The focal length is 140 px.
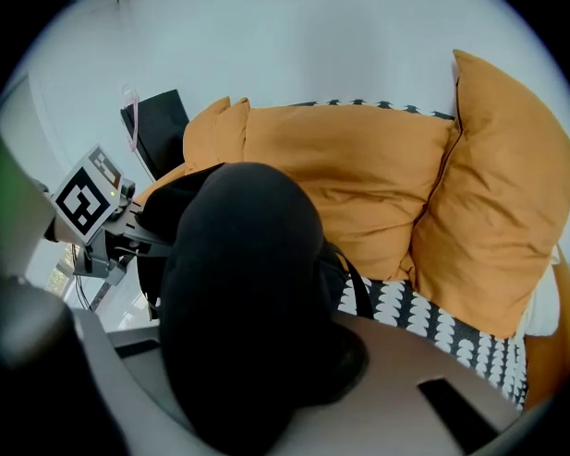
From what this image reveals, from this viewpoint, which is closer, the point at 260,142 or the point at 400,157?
the point at 400,157

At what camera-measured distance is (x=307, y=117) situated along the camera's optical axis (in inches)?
9.26

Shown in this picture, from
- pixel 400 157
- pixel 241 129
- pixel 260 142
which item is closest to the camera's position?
pixel 400 157

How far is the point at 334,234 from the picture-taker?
233mm

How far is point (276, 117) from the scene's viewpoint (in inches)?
11.01

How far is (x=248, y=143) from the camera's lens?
36.0 centimetres

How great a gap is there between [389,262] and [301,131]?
0.295m

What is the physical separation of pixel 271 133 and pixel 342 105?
0.547ft

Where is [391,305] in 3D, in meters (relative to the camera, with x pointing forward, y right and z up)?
(0.179, 0.175, -0.128)

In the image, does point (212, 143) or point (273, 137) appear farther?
point (212, 143)

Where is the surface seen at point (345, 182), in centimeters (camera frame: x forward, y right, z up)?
(22.8, 10.8, 8.1)

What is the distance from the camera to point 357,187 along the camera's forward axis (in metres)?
0.219

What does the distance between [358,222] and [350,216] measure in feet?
0.059

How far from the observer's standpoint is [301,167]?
10.41 inches

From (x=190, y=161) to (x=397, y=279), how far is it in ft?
2.803

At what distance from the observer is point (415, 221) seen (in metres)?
0.206

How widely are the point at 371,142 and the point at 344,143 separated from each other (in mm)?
47

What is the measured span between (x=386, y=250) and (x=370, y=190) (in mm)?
106

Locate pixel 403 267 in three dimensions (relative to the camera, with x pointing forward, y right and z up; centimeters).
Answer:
(20.4, 21.6, -7.2)

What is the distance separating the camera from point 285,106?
284mm

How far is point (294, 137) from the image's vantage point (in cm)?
25.6

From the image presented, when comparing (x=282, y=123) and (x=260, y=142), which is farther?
(x=260, y=142)

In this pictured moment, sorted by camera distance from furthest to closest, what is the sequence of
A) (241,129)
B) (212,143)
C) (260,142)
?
(212,143), (241,129), (260,142)
